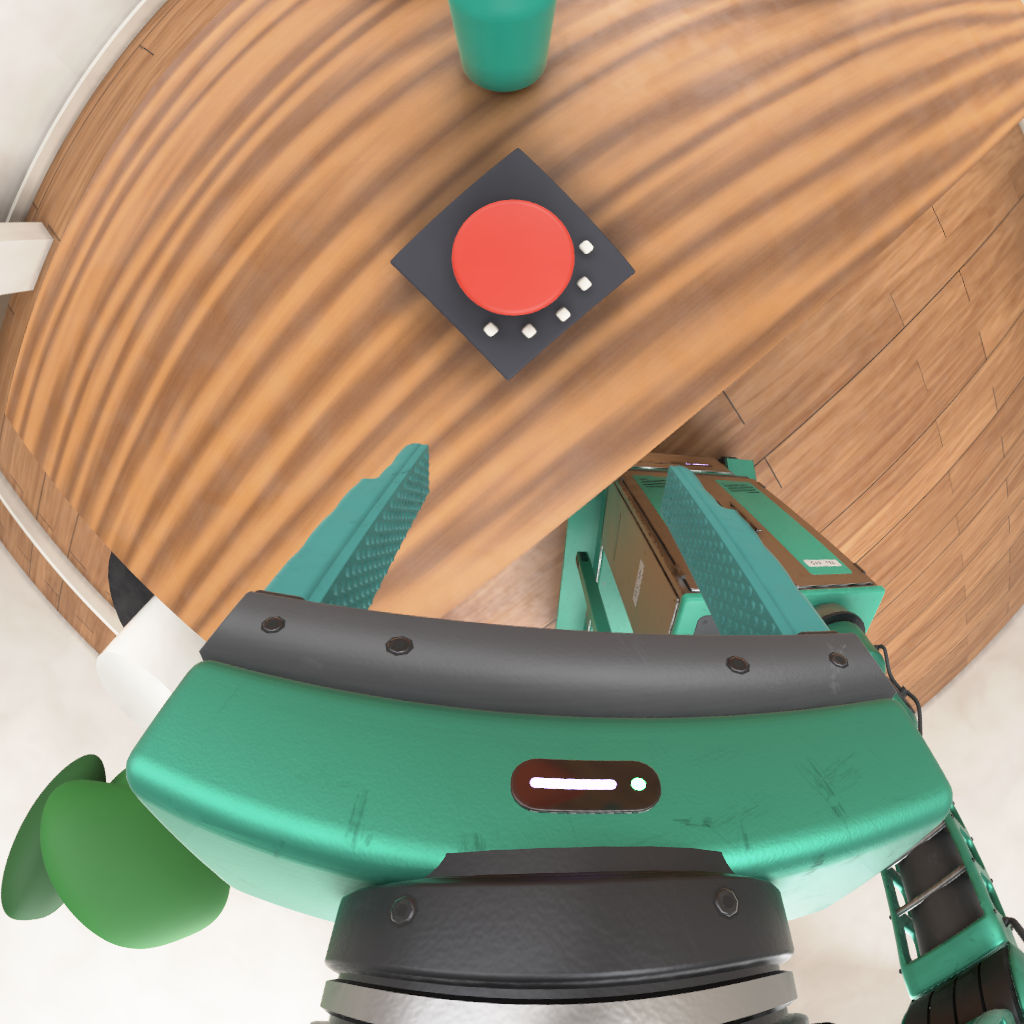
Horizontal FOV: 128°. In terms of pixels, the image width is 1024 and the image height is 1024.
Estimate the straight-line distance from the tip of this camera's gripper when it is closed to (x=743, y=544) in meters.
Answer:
0.097

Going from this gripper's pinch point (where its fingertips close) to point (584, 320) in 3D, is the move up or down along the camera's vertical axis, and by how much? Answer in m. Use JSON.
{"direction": "up", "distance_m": 0.134}

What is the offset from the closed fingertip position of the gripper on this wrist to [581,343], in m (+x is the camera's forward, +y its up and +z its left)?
(0.134, 0.117, -0.038)

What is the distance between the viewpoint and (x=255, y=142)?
25.5 cm

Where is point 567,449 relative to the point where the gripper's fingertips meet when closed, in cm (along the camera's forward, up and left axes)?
(17.1, 3.7, -3.0)

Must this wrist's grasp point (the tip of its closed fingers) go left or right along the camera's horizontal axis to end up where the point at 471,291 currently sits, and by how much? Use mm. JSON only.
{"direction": "left", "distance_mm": 41}

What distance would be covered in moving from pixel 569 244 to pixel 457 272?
0.071 m

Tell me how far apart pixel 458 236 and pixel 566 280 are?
72 millimetres

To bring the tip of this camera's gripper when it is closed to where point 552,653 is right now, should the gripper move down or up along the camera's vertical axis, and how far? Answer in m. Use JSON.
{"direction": "down", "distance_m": 0.039}

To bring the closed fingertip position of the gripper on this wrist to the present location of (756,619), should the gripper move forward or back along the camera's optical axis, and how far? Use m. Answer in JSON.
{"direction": "back", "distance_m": 0.098}

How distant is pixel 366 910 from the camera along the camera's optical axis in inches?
1.36

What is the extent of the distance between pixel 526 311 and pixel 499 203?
2.83 inches

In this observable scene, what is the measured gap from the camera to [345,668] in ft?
0.216

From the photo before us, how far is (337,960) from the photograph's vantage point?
0.100 ft

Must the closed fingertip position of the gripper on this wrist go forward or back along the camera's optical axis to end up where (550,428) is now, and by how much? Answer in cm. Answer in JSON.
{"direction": "forward", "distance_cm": 16.3}

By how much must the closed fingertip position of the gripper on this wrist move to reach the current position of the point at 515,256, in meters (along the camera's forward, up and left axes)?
(0.042, 0.140, 0.014)

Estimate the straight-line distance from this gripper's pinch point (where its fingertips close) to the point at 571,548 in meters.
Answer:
1.070

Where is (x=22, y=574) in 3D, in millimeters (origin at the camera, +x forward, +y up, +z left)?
(1504, -352, 2760)

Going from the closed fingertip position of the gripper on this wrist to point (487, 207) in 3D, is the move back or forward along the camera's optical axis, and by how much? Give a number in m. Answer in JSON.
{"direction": "forward", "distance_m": 0.029}

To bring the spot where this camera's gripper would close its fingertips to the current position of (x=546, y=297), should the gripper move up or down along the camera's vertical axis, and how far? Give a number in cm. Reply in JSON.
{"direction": "up", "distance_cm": 11.6}
